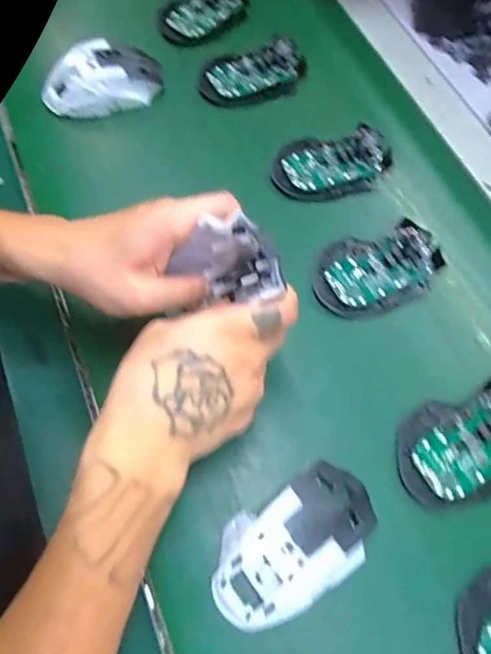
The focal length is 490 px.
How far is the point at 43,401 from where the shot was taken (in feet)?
1.183

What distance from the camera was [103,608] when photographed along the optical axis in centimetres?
23.9

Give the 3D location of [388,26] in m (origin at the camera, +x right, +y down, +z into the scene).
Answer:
(0.174, -0.366, 0.601)

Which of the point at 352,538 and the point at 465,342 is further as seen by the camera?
the point at 465,342

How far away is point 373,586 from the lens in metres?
0.325

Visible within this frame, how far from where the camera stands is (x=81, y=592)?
235 mm

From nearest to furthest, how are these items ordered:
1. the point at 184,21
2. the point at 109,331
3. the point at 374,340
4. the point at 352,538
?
1. the point at 352,538
2. the point at 374,340
3. the point at 109,331
4. the point at 184,21

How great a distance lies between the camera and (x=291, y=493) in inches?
12.33

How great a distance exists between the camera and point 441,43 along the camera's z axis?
582 mm

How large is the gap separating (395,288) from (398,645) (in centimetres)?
25.8

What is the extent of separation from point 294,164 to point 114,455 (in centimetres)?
32.6

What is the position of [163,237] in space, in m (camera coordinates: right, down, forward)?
(-0.049, -0.053, 0.294)

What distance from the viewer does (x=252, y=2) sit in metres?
0.580

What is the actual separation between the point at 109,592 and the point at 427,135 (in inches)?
19.94

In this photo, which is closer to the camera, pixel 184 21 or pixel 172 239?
pixel 172 239

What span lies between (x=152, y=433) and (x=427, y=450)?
0.206 meters

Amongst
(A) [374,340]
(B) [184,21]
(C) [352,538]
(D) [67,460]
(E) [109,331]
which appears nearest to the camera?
(C) [352,538]

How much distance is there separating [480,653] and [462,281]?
0.904 ft

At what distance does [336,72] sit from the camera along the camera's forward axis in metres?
0.544

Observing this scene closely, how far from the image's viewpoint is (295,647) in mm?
328

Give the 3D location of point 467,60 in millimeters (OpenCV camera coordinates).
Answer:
(255, -307, 568)

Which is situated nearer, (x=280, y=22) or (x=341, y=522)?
(x=341, y=522)
